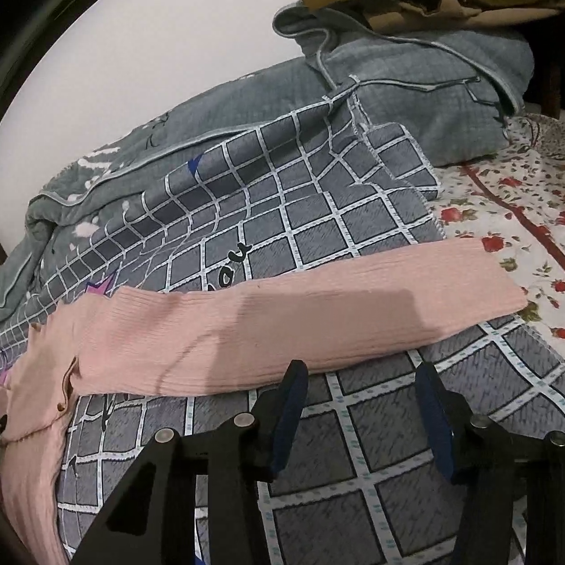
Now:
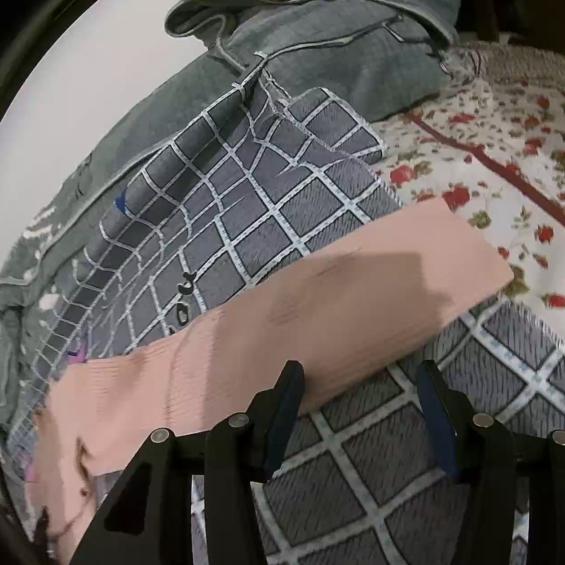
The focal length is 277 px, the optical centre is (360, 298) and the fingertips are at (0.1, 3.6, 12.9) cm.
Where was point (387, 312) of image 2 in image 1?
[417, 310]
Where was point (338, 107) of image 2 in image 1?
[409, 145]
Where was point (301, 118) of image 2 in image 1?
[376, 145]
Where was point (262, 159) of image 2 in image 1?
[331, 171]
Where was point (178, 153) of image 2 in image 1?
[260, 140]
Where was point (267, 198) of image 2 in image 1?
[332, 203]
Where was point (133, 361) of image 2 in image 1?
[167, 301]
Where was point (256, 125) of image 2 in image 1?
[335, 139]
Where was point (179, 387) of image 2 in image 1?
[201, 338]
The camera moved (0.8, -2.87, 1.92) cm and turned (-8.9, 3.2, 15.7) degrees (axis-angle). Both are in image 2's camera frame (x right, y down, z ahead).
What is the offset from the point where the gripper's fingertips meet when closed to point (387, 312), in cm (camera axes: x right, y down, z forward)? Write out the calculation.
Match in image 1: (417, 310)
Lens distortion: small
Corrected for the turn = (417, 310) rotated by (8.9, -3.2, -15.7) degrees = (397, 254)
Shift in y = 254 - 312 = -58 px
Pixels from centre = 254 - 298 = -44 px
Depth = (focal length · move down - pixels from centre · move ahead) / shift = (277 · (-2.87) - (-44) · 1.92) / (-58) = (-794.99 - (-84.48)) / (-58) = -710.51 / (-58) = 12.3 cm
Right of the camera = (x - centre x) · depth / focal length = (387 - 360) · 12.3 / 277 = 1.2 cm
Down from the camera = (y - centre y) · depth / focal length = (312 - 298) · 12.3 / 277 = 0.6 cm
Offset = (right, down, depth) - fingertips = (1.2, 0.6, 12.3) - (0.1, 3.6, 12.9) = (1.1, -3.0, -0.6) cm
Between the fingers? no
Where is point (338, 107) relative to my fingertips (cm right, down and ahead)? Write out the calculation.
Match in image 1: (409, 145)
Lens distortion: too large to triangulate
Depth by eye ≈ 20.7 cm
Right of the camera ≈ -2.0 cm
Down from the camera ≈ -17.3 cm
Offset = (right, down, depth) - fingertips = (-2.0, -17.3, 20.7) - (0.1, 3.6, 12.9) = (-2.1, -20.9, 7.8) cm
Between the fingers? no
